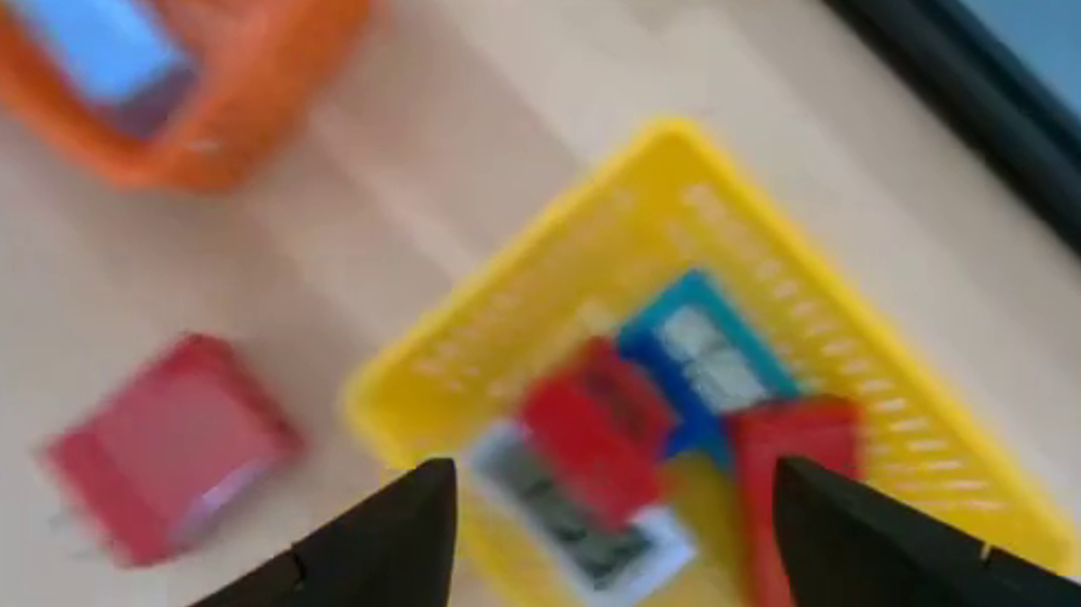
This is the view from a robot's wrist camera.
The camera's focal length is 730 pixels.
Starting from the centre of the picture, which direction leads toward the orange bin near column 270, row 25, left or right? left
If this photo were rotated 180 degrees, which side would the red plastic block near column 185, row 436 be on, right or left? right
